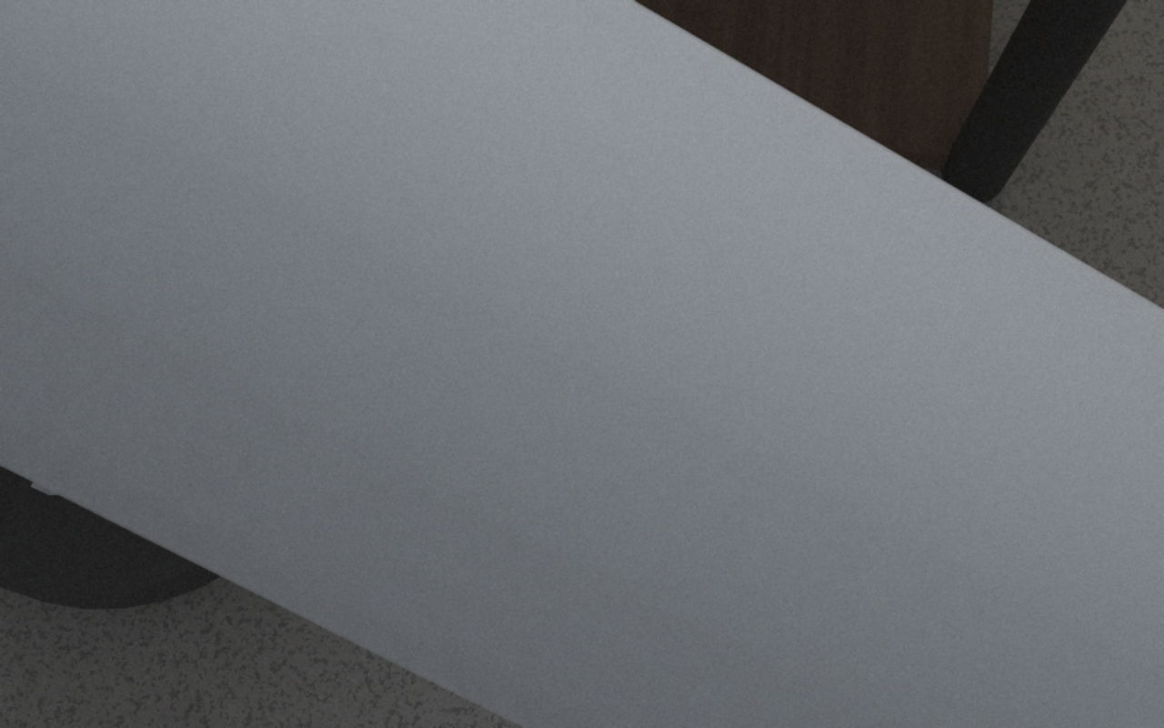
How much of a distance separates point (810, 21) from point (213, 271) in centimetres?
39.3

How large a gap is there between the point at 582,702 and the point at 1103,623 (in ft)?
0.174

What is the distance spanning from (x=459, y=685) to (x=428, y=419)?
0.133 feet

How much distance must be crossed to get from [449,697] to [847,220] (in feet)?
1.094

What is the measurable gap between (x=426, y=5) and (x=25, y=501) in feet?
1.106

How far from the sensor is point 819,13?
0.512m

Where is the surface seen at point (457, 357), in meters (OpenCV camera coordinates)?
(-0.012, -0.001, 0.149)

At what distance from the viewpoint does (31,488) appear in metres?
0.452

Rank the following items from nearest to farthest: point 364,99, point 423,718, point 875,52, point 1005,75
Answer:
point 364,99, point 1005,75, point 423,718, point 875,52

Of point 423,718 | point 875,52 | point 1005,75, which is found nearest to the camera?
point 1005,75

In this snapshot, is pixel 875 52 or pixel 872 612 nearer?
pixel 872 612

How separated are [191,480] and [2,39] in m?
0.045

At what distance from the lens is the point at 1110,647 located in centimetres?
15.8

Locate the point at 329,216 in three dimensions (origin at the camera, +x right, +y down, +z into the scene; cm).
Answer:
(-2.3, -1.3, 14.6)

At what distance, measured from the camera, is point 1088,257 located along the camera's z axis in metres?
0.502

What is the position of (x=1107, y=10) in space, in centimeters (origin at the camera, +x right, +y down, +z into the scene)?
(12.5, -8.4, 38.2)

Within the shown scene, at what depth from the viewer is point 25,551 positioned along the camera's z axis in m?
0.448

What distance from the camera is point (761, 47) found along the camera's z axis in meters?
0.509

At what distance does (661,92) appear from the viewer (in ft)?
0.531

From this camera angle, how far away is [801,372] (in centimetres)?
15.5

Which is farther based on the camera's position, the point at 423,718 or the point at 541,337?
the point at 423,718

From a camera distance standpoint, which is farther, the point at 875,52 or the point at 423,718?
the point at 875,52

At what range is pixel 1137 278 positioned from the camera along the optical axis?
501 millimetres
